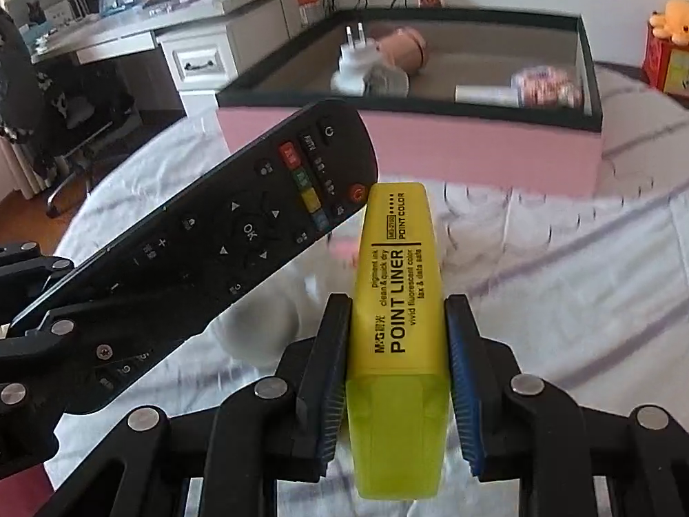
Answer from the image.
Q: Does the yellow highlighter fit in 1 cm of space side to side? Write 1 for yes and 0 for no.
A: 0
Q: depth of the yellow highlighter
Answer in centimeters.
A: 9.0 cm.
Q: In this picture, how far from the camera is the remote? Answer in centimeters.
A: 13.1 cm.
